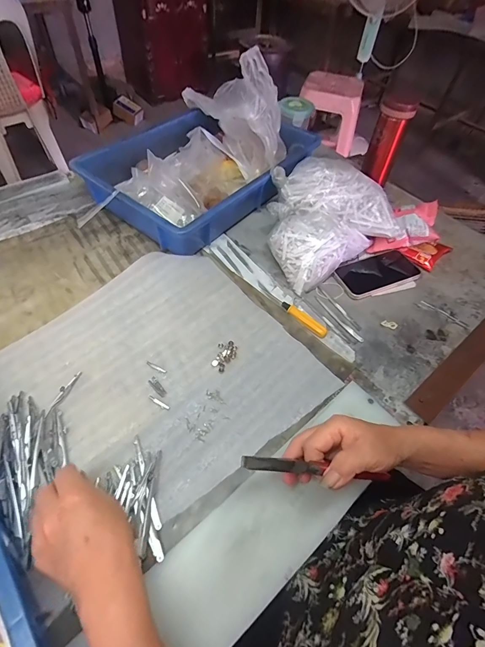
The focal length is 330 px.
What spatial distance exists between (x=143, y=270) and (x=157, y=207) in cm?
11.8

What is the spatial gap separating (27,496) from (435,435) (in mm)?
434

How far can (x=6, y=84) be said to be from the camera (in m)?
1.373

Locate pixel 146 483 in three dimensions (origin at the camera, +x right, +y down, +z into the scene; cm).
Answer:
(-10.6, 17.8, 36.5)

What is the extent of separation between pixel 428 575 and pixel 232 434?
0.761 ft

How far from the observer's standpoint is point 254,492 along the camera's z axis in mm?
371

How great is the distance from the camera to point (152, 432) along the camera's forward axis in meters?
0.408

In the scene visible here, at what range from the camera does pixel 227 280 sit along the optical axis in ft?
1.818

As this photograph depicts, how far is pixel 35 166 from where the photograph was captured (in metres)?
2.063

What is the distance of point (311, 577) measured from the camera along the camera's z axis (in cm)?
37.7

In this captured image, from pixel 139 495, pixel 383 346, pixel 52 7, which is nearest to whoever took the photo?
pixel 139 495

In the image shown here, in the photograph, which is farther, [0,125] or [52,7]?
[52,7]

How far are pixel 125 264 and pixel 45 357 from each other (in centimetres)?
20.5

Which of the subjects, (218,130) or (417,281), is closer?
(417,281)

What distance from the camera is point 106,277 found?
0.562m

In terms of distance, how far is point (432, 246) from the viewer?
2.040 feet

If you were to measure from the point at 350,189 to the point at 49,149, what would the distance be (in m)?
1.684

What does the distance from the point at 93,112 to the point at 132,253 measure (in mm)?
2213

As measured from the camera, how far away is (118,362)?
18.21 inches

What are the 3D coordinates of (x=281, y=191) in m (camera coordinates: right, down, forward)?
(0.072, -0.246, 0.615)

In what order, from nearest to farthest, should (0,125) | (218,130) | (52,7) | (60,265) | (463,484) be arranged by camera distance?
(463,484), (60,265), (218,130), (0,125), (52,7)

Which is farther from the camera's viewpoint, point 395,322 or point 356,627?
point 395,322

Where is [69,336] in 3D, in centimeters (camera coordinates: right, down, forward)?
(-25.2, 1.9, 48.0)
